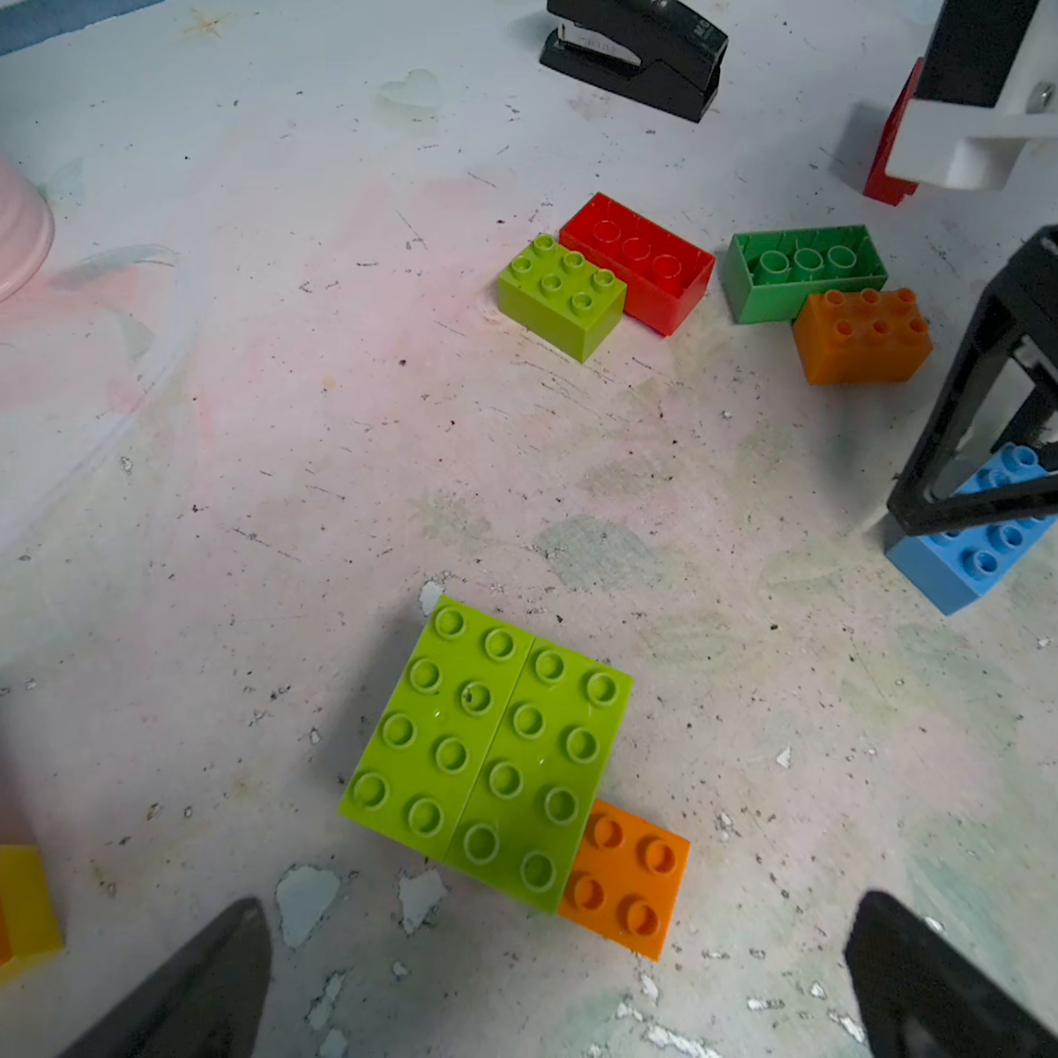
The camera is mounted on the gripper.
**Question:** Depth check: which is nearer the camera, the orange top brick at column 864, row 336 or the green-orange block at column 406, row 795? Tell me briefly.
**Answer:** Going with the green-orange block.

**Question:** Edge to edge, how wide is the green-orange block at column 406, row 795, in cm? Tell me briefly.
**Answer:** Around 3.1 cm, I'd say.

**Question:** What is the length of the green brick at column 817, row 258 at its widest or tallest, whichever is longer, in cm? Tell me briefly.
**Answer:** 7.0 cm, roughly.

**Question:** Give me the depth of the black stapler at column 646, row 49. In cm, please. Tell me briefly.
**Answer:** Roughly 31.3 cm from the viewpoint.

